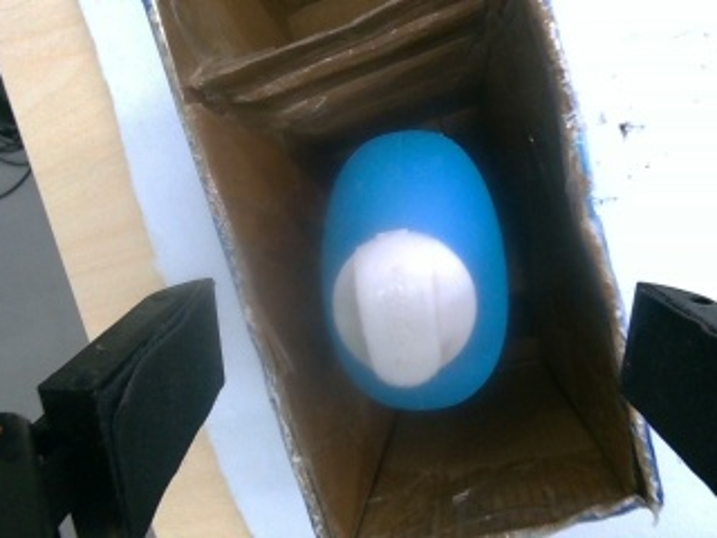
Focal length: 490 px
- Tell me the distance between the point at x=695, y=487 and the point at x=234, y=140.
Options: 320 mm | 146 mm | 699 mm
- 320 mm
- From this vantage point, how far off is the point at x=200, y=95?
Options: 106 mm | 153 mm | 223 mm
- 153 mm
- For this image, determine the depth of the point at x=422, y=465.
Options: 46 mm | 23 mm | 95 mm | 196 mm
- 196 mm
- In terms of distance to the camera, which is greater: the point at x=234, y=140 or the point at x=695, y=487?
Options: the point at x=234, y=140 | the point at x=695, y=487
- the point at x=695, y=487
